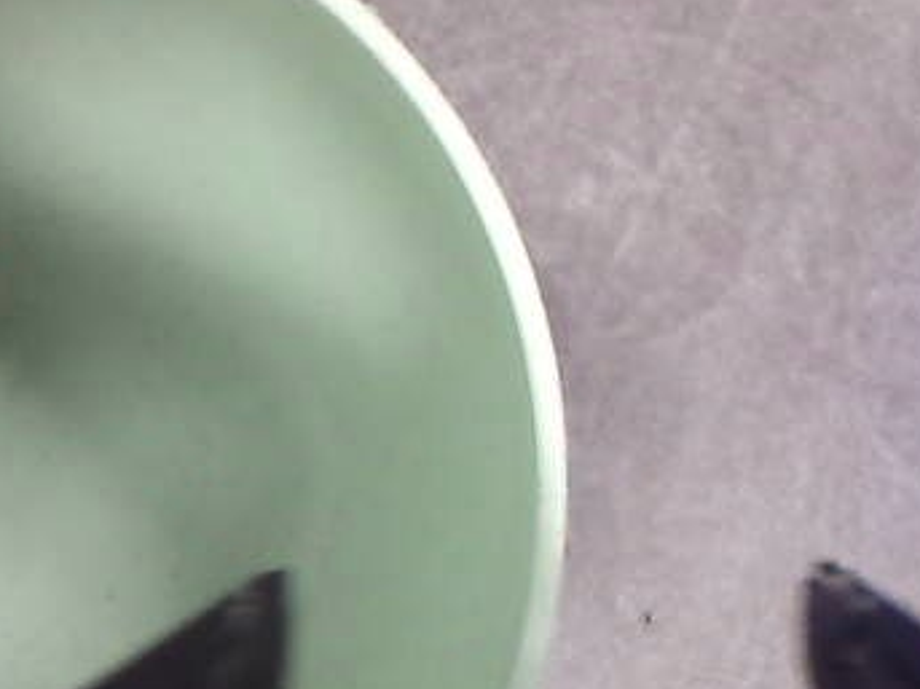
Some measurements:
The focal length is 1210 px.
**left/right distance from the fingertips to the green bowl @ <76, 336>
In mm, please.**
Left 92mm.

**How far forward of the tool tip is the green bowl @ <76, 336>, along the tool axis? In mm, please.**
109mm.

